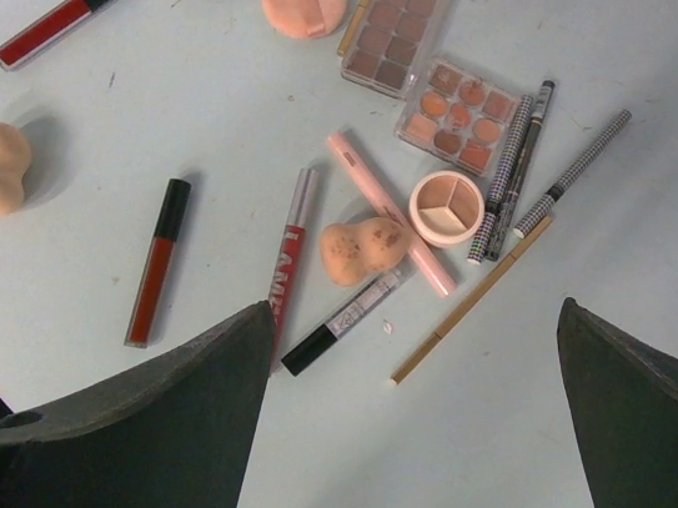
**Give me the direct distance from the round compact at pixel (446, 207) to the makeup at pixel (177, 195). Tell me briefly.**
Around 168 millimetres.

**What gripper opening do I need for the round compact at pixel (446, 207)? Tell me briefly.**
I'd put it at 50 millimetres.

